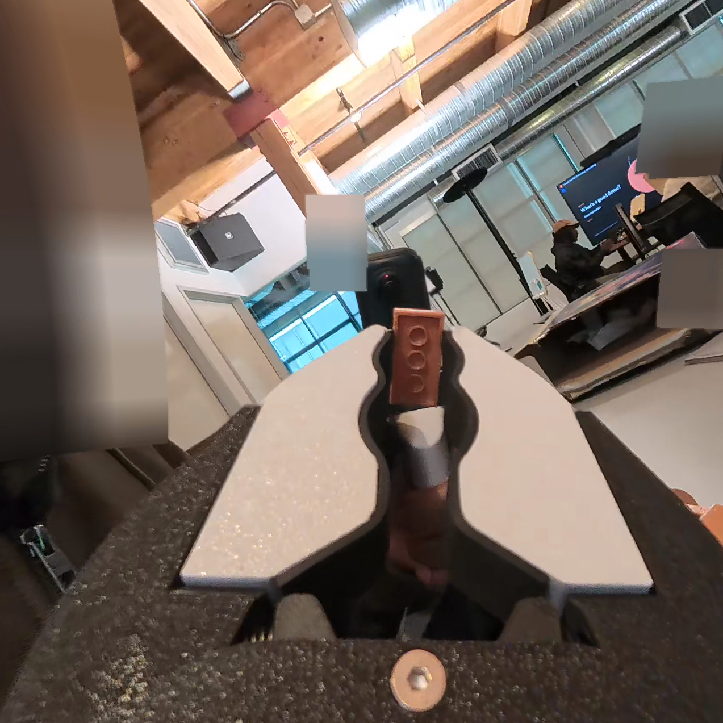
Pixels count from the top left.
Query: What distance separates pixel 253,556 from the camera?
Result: It's 69 mm away.
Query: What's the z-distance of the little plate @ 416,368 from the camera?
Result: Somewhere near 144 mm.
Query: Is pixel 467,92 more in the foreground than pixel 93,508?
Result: No.
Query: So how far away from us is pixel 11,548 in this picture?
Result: The depth is 248 mm.
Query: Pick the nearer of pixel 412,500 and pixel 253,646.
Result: That would be pixel 253,646.
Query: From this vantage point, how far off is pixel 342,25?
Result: That's 2653 mm.
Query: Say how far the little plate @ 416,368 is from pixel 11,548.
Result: Estimated: 231 mm.
